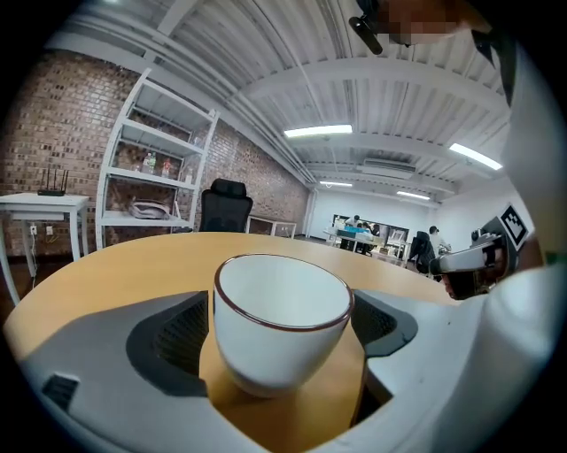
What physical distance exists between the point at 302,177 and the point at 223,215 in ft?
14.20

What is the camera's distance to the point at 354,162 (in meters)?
3.54

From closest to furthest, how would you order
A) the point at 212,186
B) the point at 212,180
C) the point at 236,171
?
the point at 212,186 < the point at 212,180 < the point at 236,171

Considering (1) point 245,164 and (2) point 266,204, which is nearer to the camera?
(1) point 245,164

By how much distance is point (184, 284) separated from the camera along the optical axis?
6.98 inches

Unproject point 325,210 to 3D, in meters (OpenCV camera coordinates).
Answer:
(1.686, -0.597, 5.058)

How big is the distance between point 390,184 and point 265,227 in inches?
182.34

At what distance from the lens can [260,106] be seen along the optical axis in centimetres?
207.0

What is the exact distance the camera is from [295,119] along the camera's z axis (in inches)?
91.06

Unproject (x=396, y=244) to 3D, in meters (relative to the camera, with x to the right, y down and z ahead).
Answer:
(4.623, 0.780, 4.453)

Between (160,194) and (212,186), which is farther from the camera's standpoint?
(160,194)

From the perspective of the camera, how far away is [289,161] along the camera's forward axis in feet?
12.55

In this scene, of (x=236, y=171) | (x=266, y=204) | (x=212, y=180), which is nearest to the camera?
(x=212, y=180)

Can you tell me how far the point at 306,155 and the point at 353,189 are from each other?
7.107 feet

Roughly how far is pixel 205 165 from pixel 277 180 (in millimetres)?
2157

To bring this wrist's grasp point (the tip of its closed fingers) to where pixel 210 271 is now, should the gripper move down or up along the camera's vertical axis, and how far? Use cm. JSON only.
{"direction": "down", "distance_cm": 3.8}

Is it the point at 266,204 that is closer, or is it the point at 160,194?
the point at 160,194

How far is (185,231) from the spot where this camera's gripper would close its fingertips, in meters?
0.97

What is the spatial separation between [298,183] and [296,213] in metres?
1.17

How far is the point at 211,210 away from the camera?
1.12 meters

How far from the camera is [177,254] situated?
264mm

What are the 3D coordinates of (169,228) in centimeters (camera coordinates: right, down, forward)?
(-156.1, 4.6, 155.0)

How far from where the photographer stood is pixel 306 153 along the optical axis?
3.75 m

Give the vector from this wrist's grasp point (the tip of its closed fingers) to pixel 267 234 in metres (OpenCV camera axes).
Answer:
(-0.404, 0.213, 3.622)

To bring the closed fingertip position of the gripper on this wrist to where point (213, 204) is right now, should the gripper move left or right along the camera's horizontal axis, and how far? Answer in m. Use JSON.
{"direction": "left", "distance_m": 0.630}

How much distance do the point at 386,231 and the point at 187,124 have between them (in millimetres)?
6521

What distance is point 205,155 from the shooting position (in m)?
1.25
